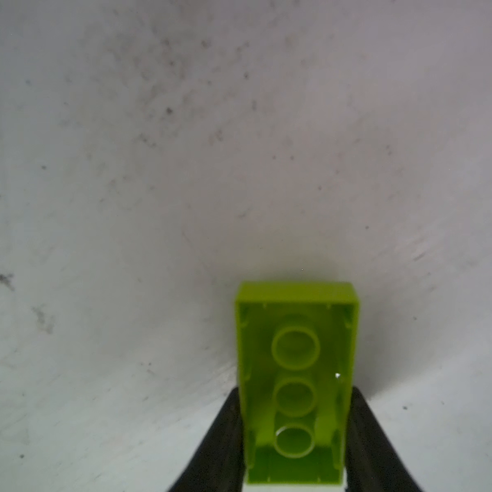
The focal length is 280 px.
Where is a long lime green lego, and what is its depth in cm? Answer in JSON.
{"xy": [301, 316], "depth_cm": 7.5}
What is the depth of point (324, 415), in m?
0.08
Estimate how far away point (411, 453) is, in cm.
10.8
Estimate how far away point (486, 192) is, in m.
0.08
